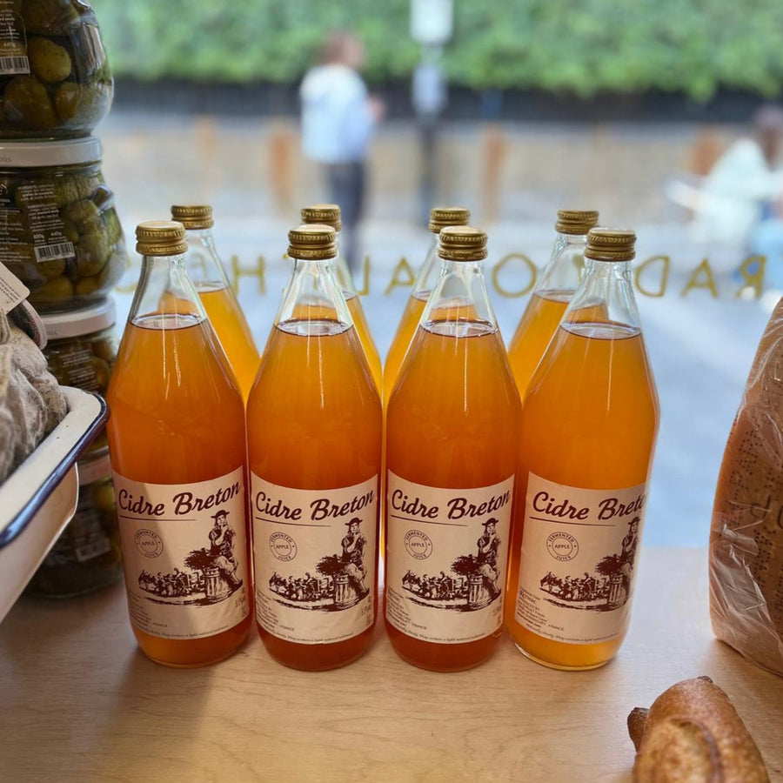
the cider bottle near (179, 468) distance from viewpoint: 33 in
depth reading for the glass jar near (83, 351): 36 in
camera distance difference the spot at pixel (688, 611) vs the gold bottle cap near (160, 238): 7 in
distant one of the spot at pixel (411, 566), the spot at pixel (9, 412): the spot at pixel (411, 566)
